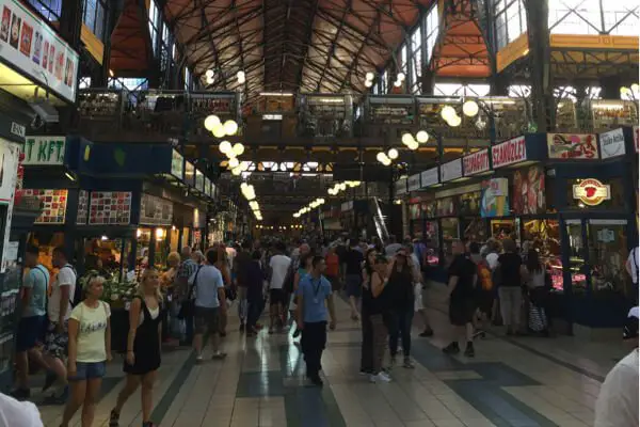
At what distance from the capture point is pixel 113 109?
15031 millimetres

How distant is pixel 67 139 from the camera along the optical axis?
7.38 metres

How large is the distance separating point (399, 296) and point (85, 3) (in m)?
18.9

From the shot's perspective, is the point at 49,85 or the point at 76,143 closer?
the point at 49,85

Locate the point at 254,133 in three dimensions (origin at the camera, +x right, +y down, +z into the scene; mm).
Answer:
(-2729, -3305, 16031)

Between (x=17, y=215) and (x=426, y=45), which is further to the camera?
(x=426, y=45)

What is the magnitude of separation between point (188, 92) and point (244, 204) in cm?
2533

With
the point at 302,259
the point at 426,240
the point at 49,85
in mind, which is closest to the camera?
the point at 49,85

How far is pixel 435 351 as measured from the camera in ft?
21.3

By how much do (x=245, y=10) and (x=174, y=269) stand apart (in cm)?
2601

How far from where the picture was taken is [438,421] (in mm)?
4008

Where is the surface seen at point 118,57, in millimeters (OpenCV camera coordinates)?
(-12153, -9445, 23297)

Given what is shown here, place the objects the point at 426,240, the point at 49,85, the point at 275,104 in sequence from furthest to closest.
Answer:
the point at 275,104 → the point at 426,240 → the point at 49,85

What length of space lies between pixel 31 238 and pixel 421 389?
7804 millimetres

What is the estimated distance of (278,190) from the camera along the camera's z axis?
30672 millimetres

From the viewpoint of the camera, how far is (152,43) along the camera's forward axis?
860 inches

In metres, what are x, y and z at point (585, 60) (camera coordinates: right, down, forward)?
(14.69, -8.48, 21.36)

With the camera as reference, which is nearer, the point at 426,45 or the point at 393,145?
the point at 393,145

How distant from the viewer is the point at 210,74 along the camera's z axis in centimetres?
1802

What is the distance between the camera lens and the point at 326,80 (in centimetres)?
3959

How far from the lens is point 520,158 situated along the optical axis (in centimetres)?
859

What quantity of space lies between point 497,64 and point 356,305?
1875 centimetres

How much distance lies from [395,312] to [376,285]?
0.76m
